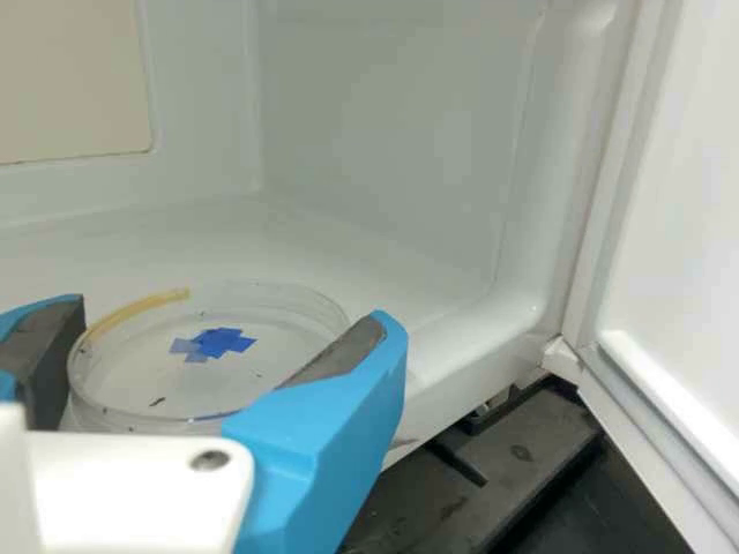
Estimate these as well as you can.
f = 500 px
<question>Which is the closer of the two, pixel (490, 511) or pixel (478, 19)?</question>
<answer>It looks like pixel (490, 511) is nearer.</answer>
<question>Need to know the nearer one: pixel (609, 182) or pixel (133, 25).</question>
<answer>Going with pixel (609, 182).</answer>
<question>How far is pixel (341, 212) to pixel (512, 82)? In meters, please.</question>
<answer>0.160 m</answer>
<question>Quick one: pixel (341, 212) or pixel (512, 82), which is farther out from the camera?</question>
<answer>My answer is pixel (341, 212).</answer>
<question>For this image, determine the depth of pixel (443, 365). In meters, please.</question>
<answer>It's roughly 0.212 m from the lens.</answer>
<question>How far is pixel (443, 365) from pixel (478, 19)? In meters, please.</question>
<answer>About 0.166 m.</answer>
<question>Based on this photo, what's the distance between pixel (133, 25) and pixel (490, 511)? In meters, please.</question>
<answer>They're about 0.356 m apart.</answer>
